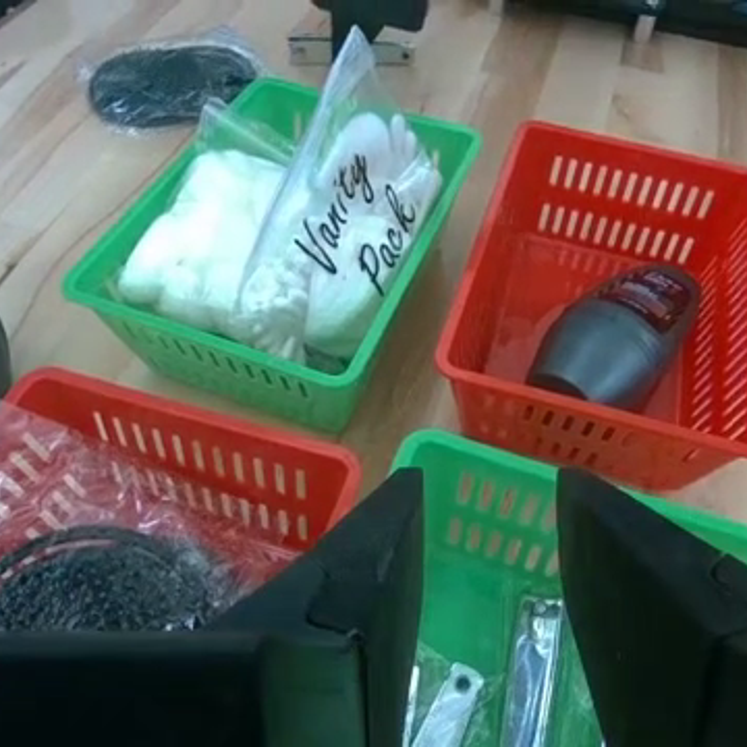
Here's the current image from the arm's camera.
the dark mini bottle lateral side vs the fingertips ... right
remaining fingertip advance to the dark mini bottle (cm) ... 14
